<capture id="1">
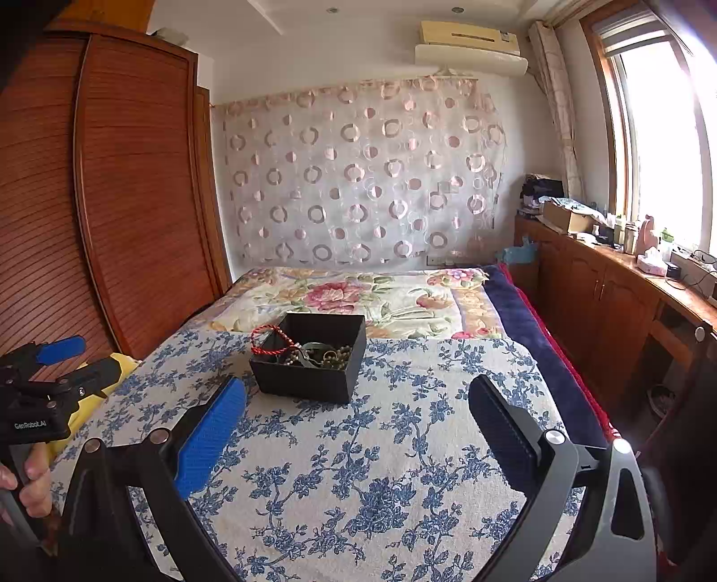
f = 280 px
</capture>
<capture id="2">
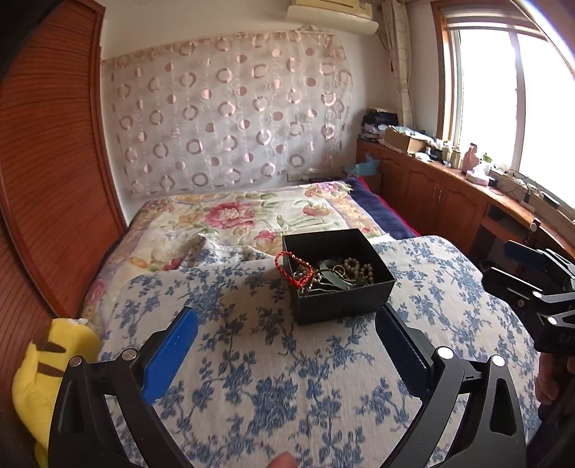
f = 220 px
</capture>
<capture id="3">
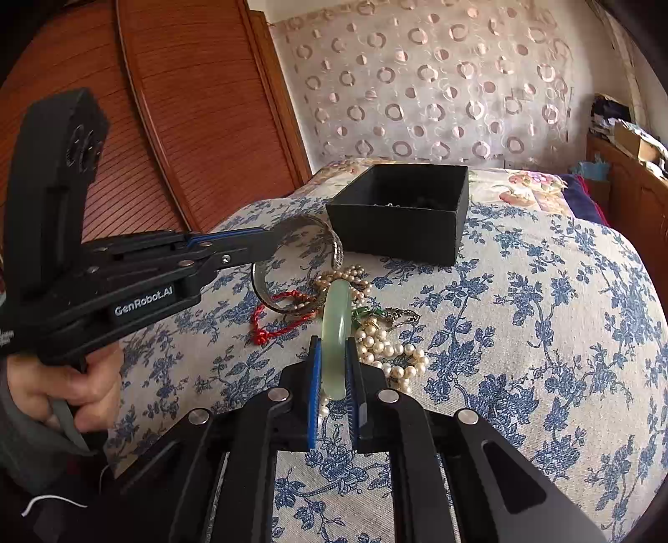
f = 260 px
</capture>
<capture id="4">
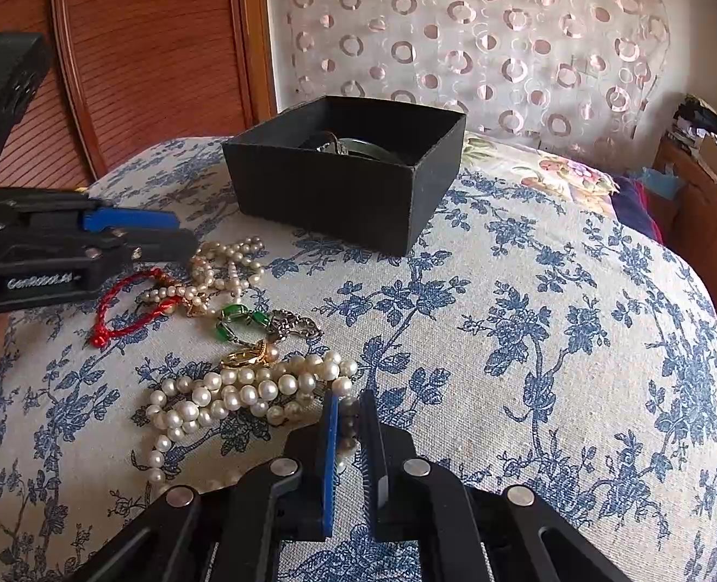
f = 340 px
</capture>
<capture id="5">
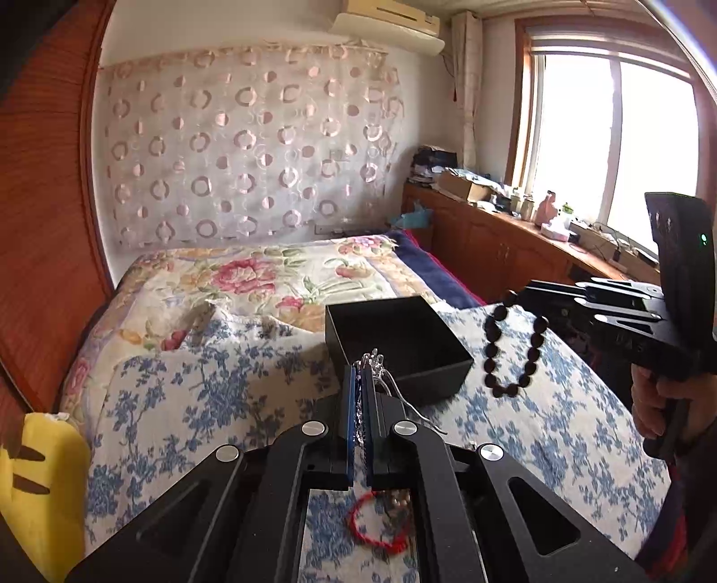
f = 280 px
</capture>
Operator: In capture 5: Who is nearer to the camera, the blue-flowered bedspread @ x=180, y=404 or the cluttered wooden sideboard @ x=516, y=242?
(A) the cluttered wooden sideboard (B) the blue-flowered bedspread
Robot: B
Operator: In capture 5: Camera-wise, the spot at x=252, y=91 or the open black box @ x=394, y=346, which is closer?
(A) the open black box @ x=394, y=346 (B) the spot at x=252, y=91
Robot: A
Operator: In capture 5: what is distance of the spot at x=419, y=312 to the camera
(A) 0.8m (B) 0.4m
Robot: B
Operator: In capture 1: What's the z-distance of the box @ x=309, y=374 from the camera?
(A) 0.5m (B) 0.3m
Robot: B
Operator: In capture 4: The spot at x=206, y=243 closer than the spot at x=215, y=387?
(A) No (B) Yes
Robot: A
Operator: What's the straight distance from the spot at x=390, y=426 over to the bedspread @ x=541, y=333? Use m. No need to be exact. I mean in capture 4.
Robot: 0.1m.
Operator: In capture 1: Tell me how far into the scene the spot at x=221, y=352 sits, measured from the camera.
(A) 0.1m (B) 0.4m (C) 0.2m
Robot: B
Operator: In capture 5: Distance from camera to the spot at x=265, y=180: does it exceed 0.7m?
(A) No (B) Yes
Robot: B
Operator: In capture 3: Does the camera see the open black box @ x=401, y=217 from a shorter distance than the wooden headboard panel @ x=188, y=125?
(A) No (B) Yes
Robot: B
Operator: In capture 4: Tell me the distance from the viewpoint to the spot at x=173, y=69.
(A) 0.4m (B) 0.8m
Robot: B
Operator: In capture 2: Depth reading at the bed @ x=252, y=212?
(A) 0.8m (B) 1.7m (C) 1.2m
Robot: C
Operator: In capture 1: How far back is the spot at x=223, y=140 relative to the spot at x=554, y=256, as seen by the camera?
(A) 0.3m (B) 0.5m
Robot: B
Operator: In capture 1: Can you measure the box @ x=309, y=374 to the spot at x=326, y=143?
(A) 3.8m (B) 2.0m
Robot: B
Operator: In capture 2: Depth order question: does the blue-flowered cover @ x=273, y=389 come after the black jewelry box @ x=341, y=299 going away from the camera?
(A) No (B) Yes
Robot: A
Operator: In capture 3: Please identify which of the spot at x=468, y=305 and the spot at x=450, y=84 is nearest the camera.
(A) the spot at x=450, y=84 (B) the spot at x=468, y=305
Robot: B
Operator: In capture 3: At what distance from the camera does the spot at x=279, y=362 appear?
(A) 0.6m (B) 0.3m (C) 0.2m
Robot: C
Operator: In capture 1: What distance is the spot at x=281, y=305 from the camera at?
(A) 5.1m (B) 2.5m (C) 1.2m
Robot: C
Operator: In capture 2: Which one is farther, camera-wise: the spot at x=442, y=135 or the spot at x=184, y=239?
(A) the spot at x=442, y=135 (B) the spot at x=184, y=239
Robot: A
